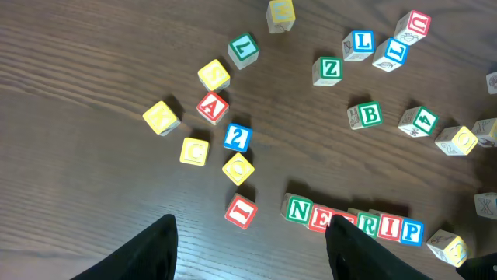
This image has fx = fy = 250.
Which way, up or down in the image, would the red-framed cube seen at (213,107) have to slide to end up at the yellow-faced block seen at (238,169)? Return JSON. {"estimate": "down"}
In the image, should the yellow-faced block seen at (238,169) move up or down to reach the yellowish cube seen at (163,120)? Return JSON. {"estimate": "up"}
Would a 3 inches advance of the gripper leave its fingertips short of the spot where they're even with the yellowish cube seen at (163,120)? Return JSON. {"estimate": true}
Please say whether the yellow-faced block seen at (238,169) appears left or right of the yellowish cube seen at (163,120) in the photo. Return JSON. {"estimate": "right"}
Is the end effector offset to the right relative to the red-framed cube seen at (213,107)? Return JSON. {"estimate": true}
